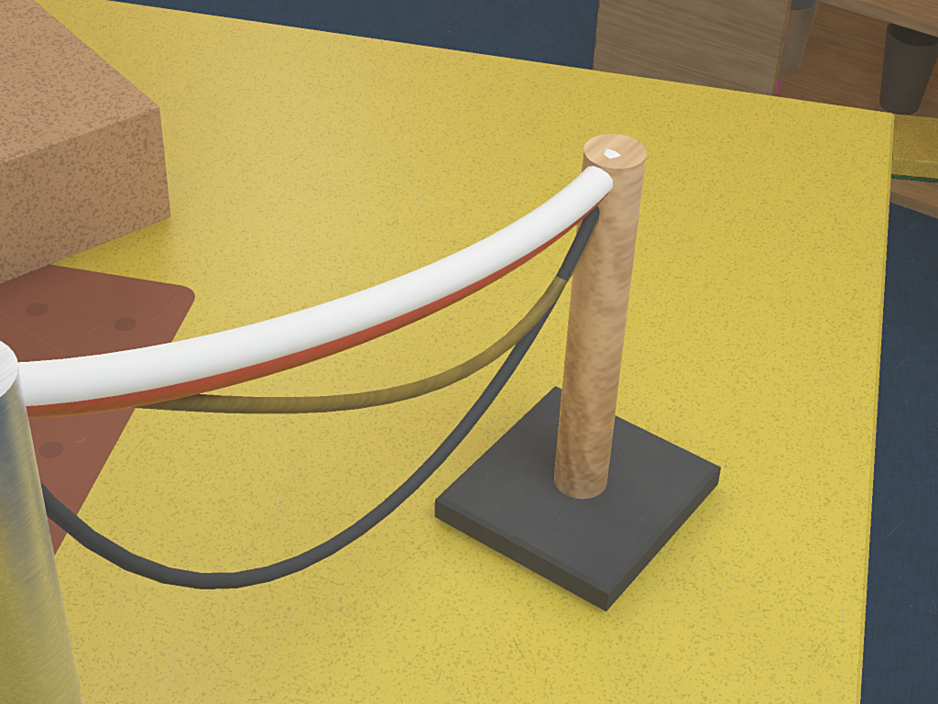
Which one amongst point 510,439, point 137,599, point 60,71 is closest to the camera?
point 137,599

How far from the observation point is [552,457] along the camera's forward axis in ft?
2.474

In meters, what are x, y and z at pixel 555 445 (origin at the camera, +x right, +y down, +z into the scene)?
(0.040, 0.043, 0.760)

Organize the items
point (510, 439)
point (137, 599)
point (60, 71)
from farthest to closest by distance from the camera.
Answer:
1. point (60, 71)
2. point (510, 439)
3. point (137, 599)

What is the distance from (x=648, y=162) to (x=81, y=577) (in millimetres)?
425

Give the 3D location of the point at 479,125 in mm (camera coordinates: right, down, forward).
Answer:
(6, -135, 992)

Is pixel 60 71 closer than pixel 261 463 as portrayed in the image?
No

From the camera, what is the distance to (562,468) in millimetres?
729

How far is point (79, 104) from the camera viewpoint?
2.831ft

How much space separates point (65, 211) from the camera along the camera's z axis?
0.862 metres

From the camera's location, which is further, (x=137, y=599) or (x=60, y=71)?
(x=60, y=71)

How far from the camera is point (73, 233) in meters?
0.873

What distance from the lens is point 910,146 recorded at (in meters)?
2.191

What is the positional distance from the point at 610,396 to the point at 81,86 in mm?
355

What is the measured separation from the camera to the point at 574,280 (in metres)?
0.666

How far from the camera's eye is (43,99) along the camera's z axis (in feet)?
2.838

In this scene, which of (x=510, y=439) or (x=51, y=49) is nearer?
(x=510, y=439)

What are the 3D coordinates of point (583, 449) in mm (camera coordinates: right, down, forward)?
(49, 42, 716)

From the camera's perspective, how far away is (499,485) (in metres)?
0.740

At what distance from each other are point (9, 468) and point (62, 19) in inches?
29.19

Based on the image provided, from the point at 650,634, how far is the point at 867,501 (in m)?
0.133

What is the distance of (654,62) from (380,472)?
1565mm

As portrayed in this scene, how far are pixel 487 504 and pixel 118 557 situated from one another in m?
0.289
